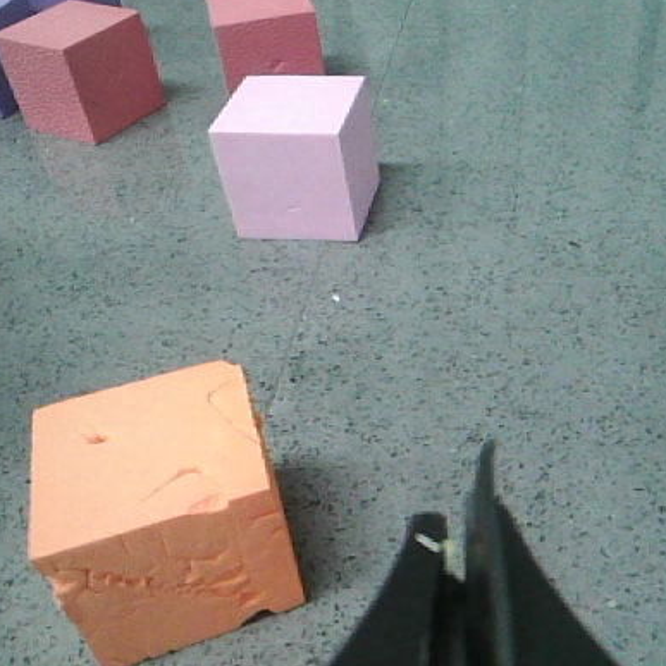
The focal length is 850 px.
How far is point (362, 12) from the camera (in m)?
0.66
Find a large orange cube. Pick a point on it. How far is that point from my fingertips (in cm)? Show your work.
Where the fingertips would meet: pixel (468, 575), depth ≈ 11.7 cm
Large orange cube: pixel (162, 508), depth ≈ 23.2 cm
Ahead = object depth − fingertip depth = 23.2 − 11.7 = 11.5 cm
Right of the fingertips ≈ -8.0 cm
Down from the fingertips ≈ 1.3 cm
Straight-line distance = √(ahead² + right² + down²) = √(11.5² + (-8.0)² + 1.3²) = 14.1 cm
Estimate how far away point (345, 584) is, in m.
0.28
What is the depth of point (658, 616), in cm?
26.4
